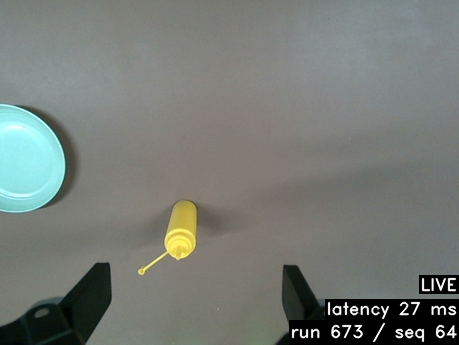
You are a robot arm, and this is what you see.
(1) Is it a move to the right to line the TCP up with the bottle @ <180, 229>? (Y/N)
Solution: N
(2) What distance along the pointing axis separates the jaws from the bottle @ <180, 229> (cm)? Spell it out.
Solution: Twenty-eight centimetres
